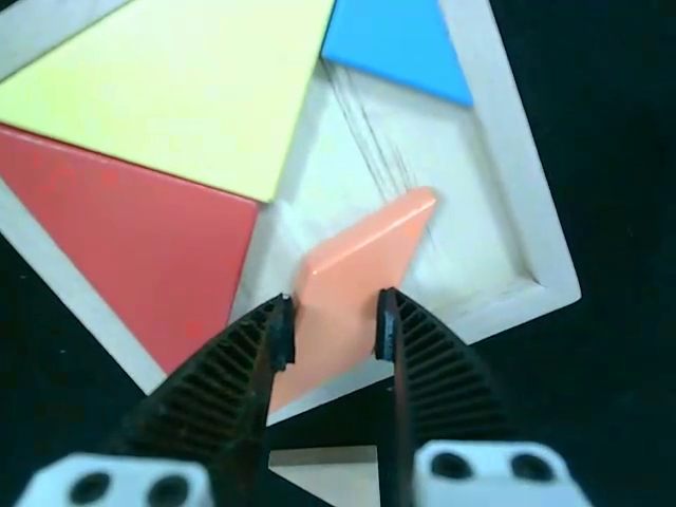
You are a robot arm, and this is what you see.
What depth would a depth sensor at the camera report for the small blue triangle at (x=396, y=43)?
Depth: 97 millimeters.

What depth would a depth sensor at the camera report for the yellow triangle at (x=202, y=95)?
Depth: 101 millimeters.

What depth would a depth sensor at the camera report for the red triangle at (x=128, y=243)?
Depth: 115 millimeters.

